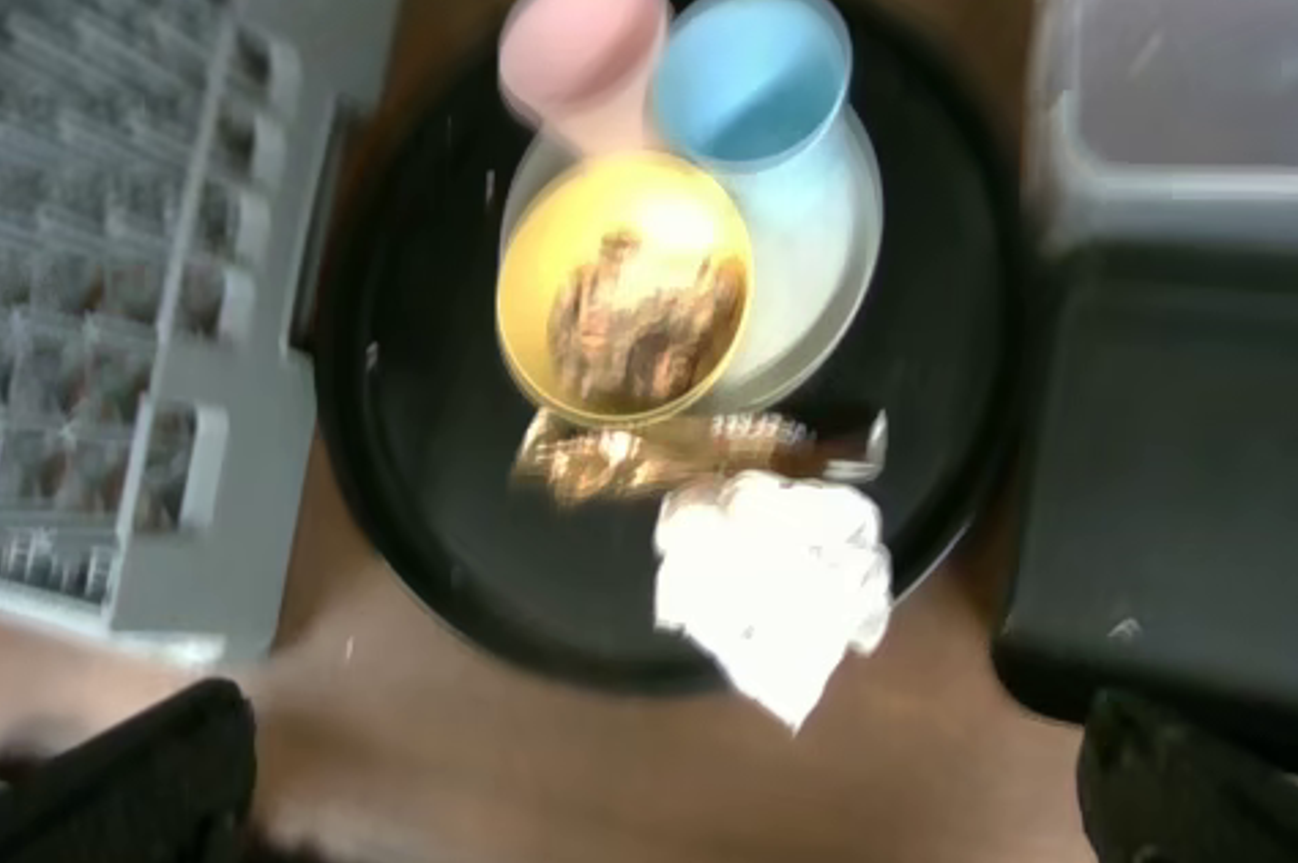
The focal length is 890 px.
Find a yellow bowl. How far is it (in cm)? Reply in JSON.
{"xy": [643, 192], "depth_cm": 40.6}
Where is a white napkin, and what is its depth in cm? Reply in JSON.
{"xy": [769, 542], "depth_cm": 34.0}
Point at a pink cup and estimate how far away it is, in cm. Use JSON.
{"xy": [580, 39], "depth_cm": 38.0}
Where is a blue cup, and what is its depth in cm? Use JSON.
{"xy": [752, 80], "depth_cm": 36.5}
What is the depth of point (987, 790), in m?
0.366
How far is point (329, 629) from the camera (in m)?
0.477
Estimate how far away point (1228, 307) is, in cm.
36.1
